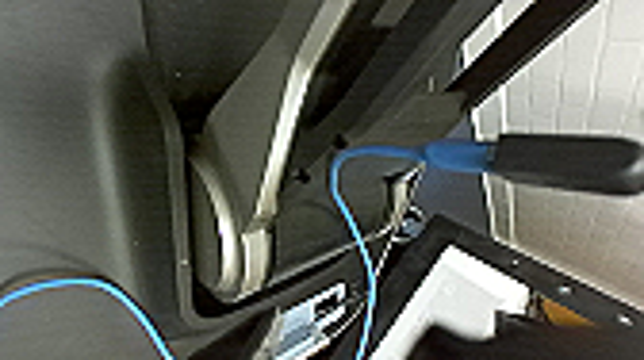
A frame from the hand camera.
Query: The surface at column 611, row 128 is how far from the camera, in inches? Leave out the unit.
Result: 38.3
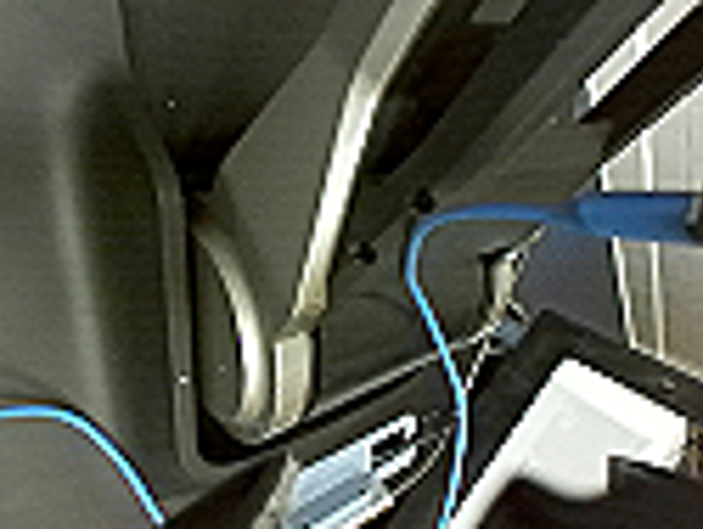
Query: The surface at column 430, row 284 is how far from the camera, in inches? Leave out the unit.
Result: 9.9
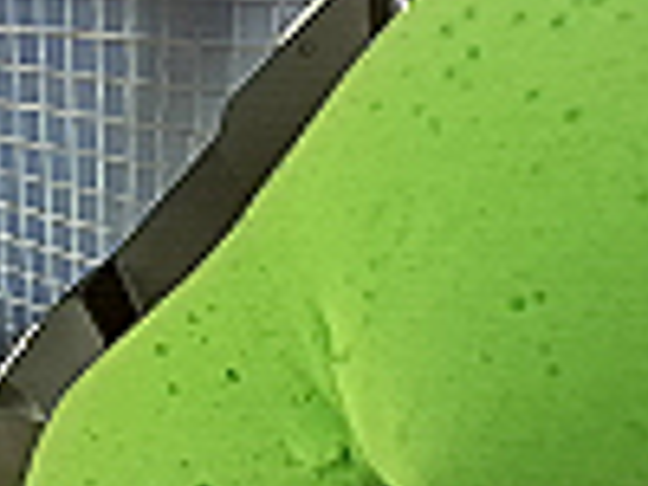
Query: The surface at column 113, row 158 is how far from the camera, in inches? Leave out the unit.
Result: 30.3
